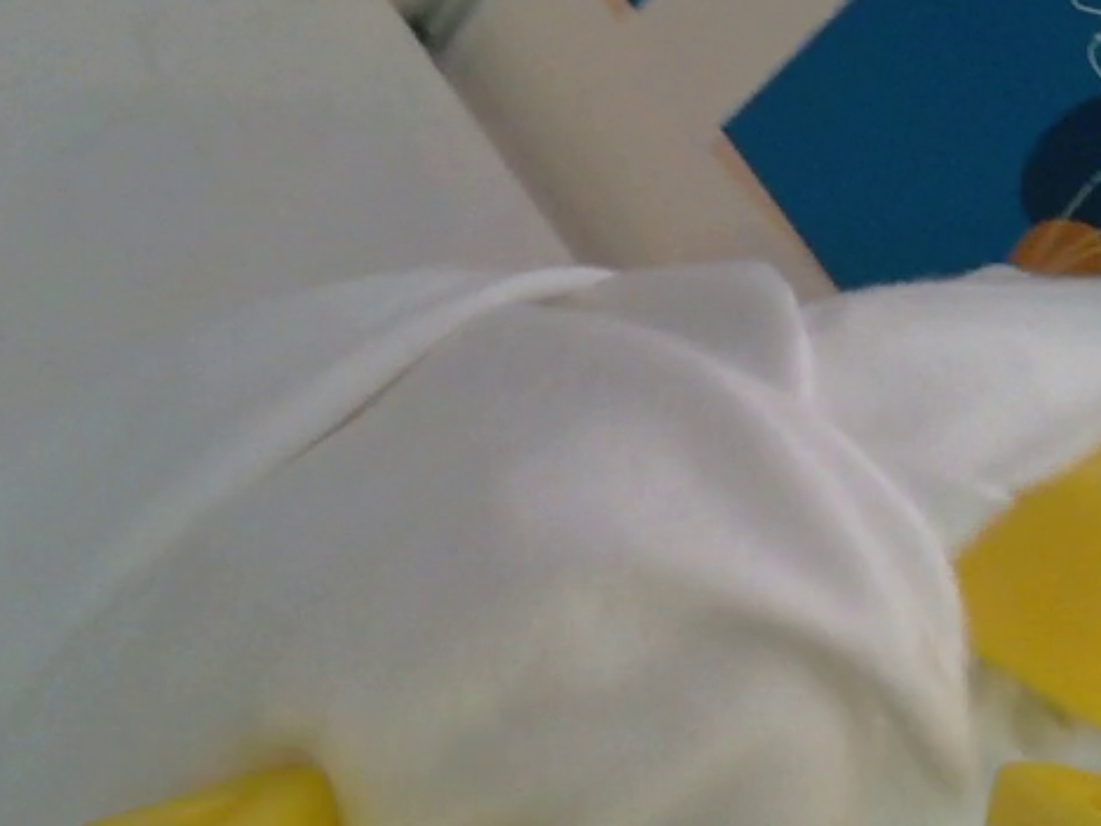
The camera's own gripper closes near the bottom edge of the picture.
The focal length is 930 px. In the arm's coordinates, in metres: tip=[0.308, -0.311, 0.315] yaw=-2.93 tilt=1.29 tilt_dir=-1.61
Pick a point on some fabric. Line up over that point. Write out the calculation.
Fabric: at (757, 493)
Spot straight below the gripper: (662, 811)
Offset right in the picture ≈ -0.005 m, ignoring height (the point only appears right of the landing spot because of the viewpoint)
Offset up in the picture ≈ 0.027 m
Picture right, in the arm's axes = (cos(yaw), sin(yaw)) = (cos(-2.93), sin(-2.93)) = (-0.978, -0.210)
Picture up, in the arm's axes = (-sin(yaw), cos(yaw)) = (0.210, -0.978)
Move = offset right × picture right + offset up × picture up = -0.005 × (-0.978, -0.210) + 0.027 × (0.210, -0.978) = (0.011, -0.025) m
Target = tip + move = (0.308, -0.311) + (0.011, -0.025) = (0.319, -0.336) m
Length of the move = √(0.011² + (-0.025)²) = 0.027 m
Already lined up (within 0.02 m)? 0.027 ≥ 0.02, so no
